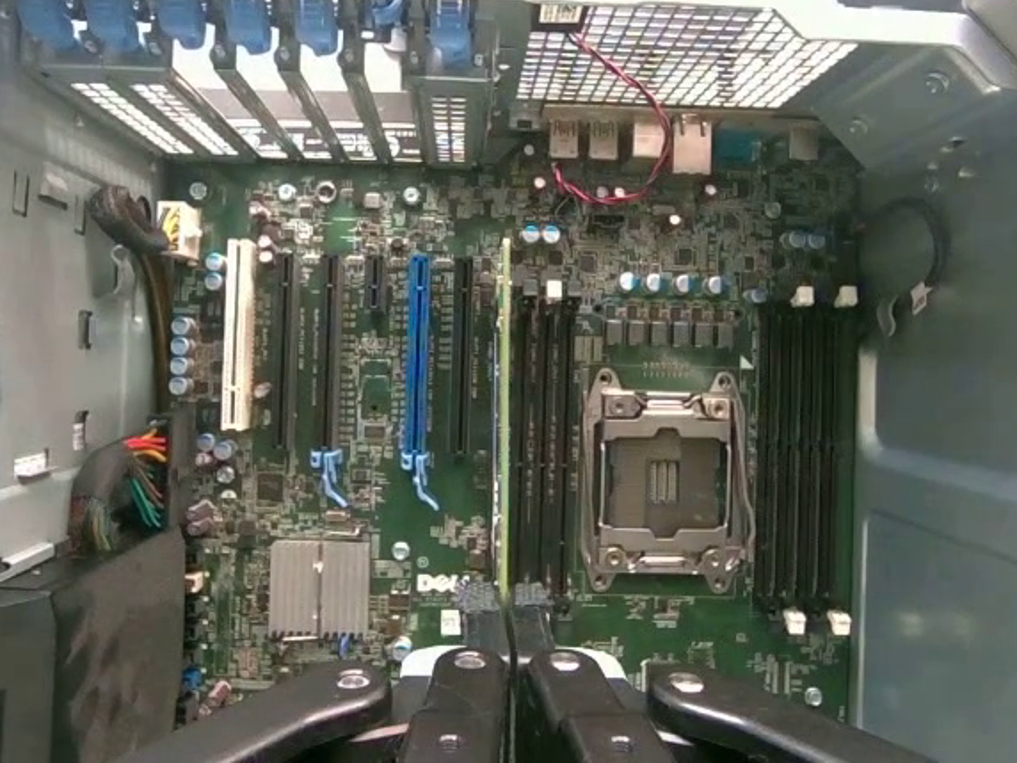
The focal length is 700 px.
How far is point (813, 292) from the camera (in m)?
0.313
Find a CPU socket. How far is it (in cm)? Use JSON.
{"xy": [665, 491], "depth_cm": 32.4}
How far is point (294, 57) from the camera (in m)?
0.219
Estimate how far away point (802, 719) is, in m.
0.081
